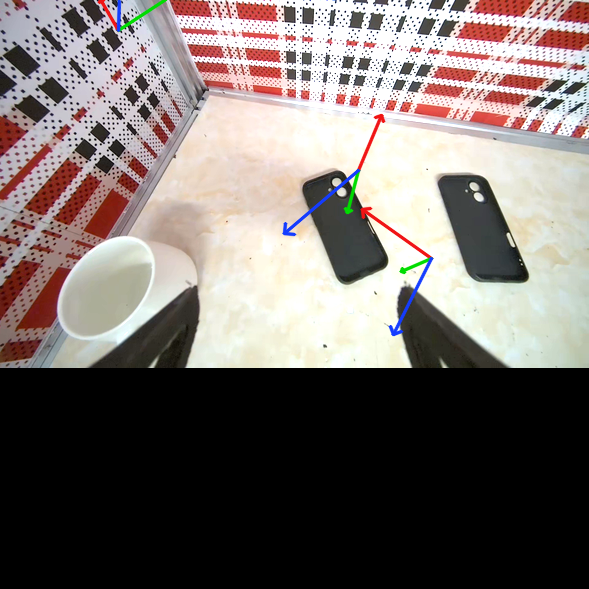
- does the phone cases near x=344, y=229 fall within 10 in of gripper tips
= Yes
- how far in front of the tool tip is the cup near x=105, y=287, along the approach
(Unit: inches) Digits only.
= 3.5
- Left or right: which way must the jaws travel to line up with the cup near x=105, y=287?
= left
